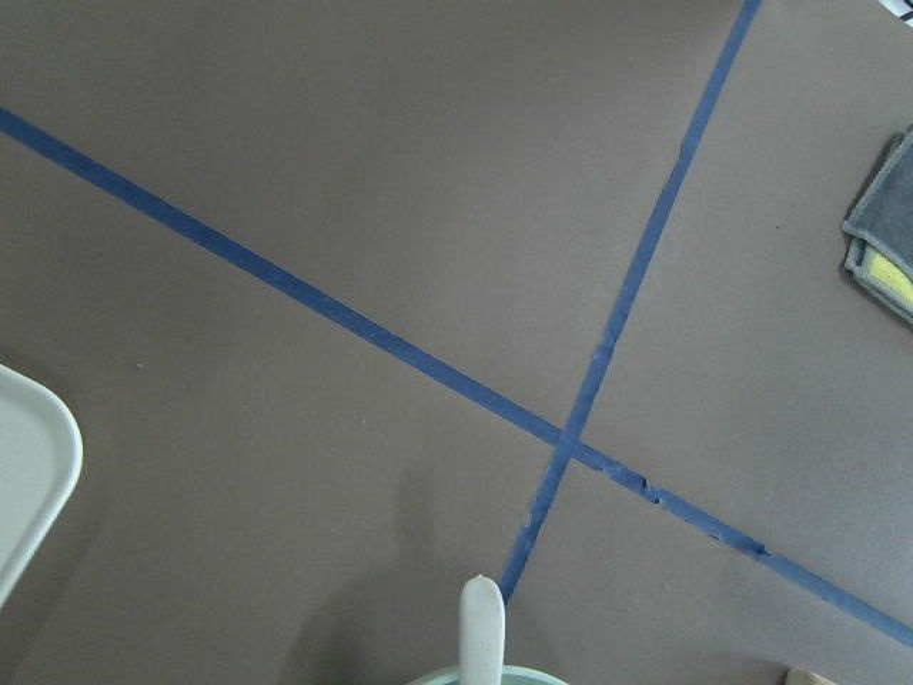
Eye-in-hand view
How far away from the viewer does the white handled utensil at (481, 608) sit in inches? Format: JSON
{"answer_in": 9.7}
